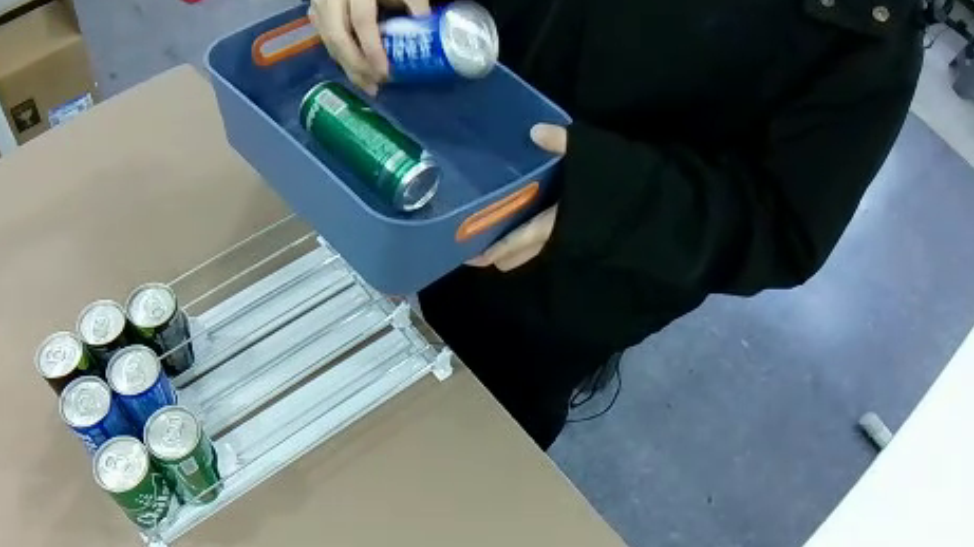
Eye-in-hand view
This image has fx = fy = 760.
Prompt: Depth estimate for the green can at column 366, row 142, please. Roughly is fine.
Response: 60 cm.

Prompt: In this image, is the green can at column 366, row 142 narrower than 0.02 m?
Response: No.

